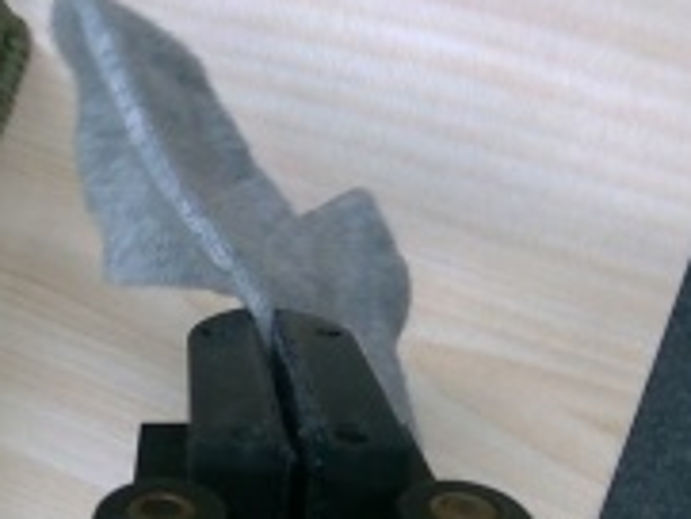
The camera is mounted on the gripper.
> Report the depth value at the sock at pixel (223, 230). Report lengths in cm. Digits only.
13.6
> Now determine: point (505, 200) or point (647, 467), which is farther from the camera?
point (647, 467)
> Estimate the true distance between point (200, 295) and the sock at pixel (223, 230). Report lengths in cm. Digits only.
9.5
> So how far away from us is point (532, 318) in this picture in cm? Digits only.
22.9
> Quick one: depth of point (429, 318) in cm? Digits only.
22.8
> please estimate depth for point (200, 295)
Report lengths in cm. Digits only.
22.8
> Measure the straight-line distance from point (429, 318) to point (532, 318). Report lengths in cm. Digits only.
2.6
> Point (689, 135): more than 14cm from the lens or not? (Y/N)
Y
